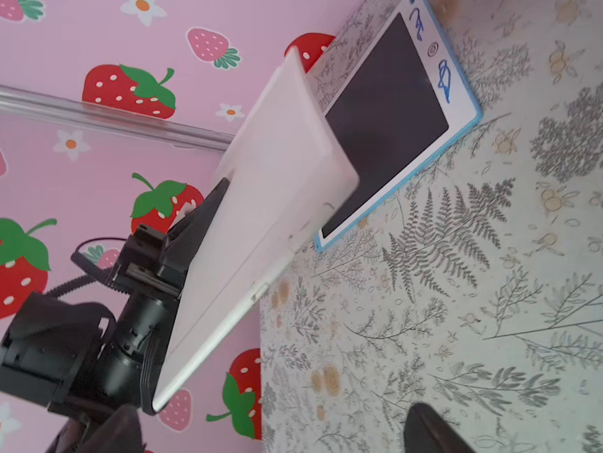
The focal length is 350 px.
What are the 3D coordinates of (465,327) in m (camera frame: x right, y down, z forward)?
(0.147, 0.086, 0.330)

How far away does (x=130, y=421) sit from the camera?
0.281ft

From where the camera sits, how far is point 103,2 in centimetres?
49.7

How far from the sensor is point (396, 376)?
39.4cm

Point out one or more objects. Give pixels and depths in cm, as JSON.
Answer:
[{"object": "drawing tablet", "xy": [387, 124], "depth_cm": 44.0}]

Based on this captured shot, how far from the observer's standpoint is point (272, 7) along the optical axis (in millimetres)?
515

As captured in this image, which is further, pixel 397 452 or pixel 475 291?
pixel 397 452

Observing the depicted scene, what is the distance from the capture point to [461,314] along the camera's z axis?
0.334 metres

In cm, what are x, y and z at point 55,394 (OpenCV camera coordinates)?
(-19.5, 12.4, 25.8)

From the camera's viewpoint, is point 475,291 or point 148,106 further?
point 148,106

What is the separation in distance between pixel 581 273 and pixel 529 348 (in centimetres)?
6.4

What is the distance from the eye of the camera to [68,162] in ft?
2.268

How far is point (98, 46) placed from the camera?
1.853 ft

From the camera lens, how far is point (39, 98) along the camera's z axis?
25.95 inches

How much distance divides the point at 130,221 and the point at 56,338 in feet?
1.654

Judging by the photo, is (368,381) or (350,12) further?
(350,12)

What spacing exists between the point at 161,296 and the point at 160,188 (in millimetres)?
559

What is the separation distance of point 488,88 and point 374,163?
151 millimetres
